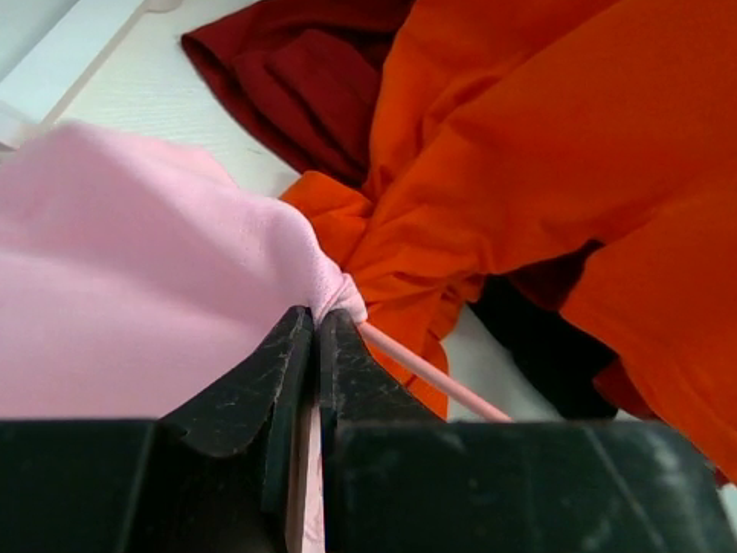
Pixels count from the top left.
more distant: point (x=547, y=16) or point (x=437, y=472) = point (x=547, y=16)
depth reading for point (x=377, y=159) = 0.413 metres
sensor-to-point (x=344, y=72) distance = 0.438 metres
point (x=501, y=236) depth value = 0.403 metres
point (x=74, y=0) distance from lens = 0.368 metres
